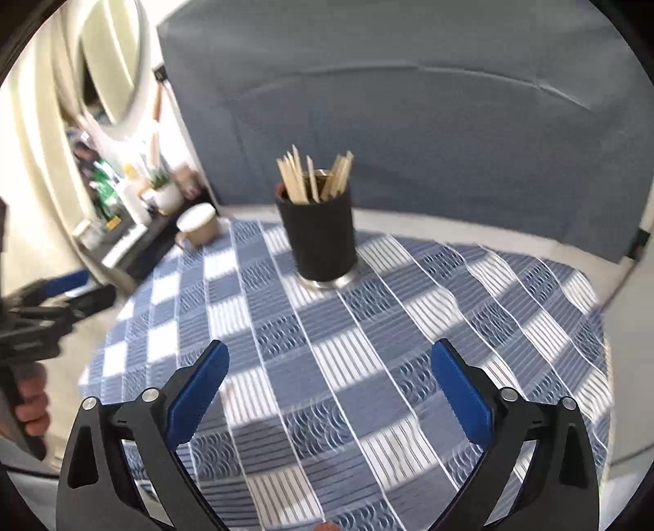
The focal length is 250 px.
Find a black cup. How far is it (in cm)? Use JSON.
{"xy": [319, 229], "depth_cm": 33.2}
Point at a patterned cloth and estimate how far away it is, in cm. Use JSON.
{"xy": [330, 419], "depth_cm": 26.7}
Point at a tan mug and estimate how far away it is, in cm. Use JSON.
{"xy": [198, 225], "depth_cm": 51.2}
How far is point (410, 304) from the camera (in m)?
0.365
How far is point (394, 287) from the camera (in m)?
0.392
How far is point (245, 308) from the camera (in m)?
0.410
